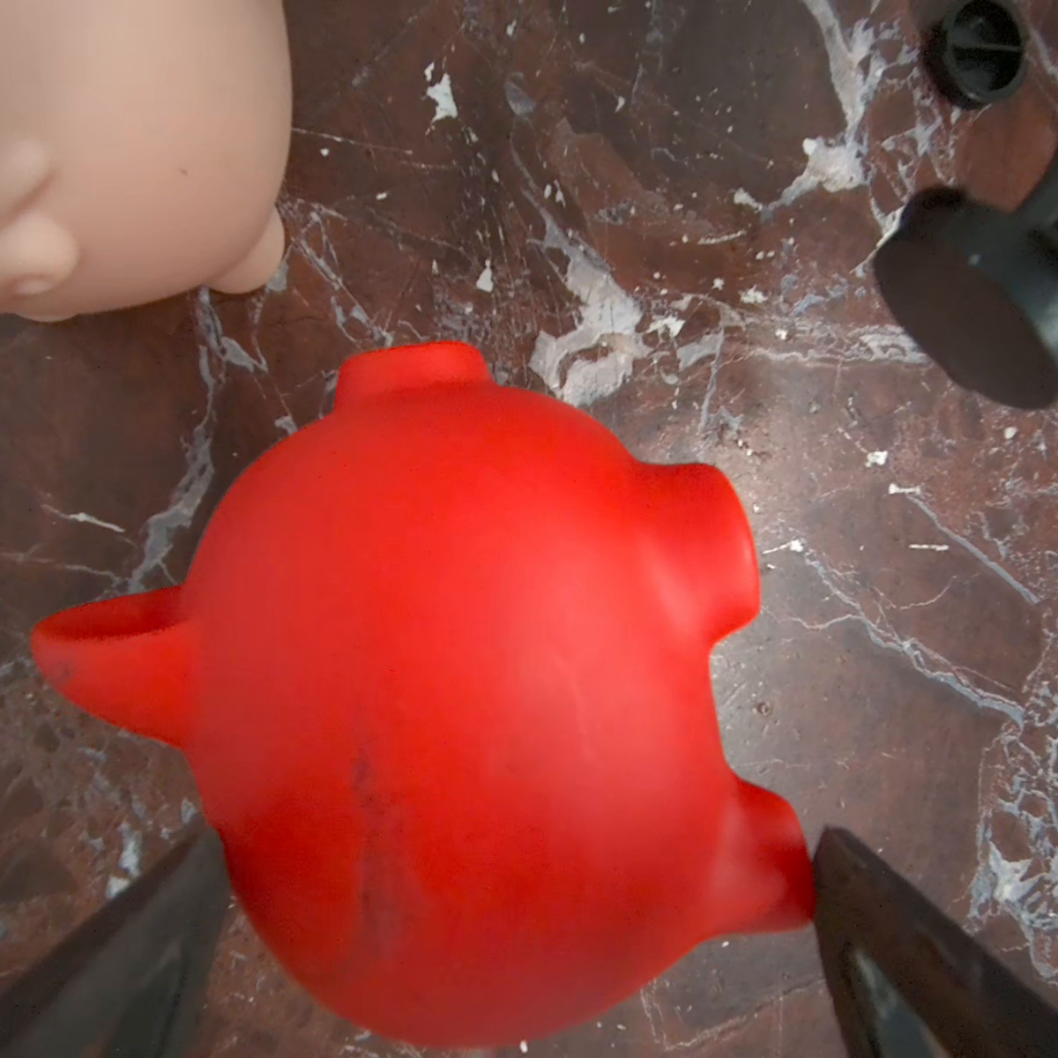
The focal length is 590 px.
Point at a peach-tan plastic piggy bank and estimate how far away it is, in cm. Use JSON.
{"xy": [22, 156], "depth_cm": 8.5}
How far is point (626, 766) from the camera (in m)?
0.079
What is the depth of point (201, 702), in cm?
8.8
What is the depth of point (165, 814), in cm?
16.4
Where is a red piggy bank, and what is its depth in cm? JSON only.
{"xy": [416, 670], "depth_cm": 7.8}
